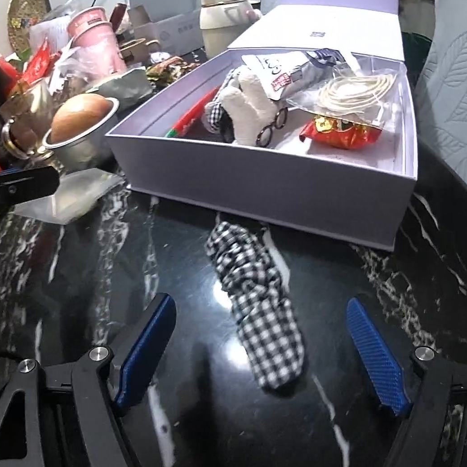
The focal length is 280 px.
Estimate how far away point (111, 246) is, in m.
0.189
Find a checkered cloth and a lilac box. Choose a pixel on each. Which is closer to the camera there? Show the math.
Checkered cloth: at (268, 333), depth: about 11.6 cm
Lilac box: at (311, 187), depth: about 15.0 cm
Comparison: 11.6 < 15.0
Closer: checkered cloth
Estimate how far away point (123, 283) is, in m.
0.166
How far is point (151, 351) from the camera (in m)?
0.085
